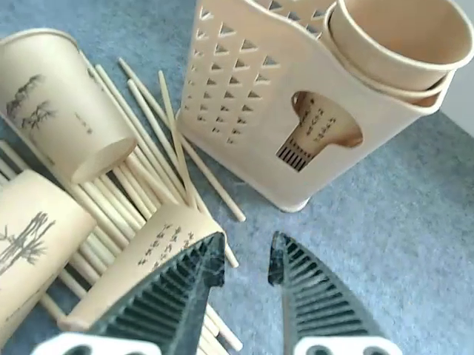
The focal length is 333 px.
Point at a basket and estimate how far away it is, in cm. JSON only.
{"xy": [252, 118], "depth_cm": 23.5}
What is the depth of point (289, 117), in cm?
21.5
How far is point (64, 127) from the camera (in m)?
0.21
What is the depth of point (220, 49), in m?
0.21
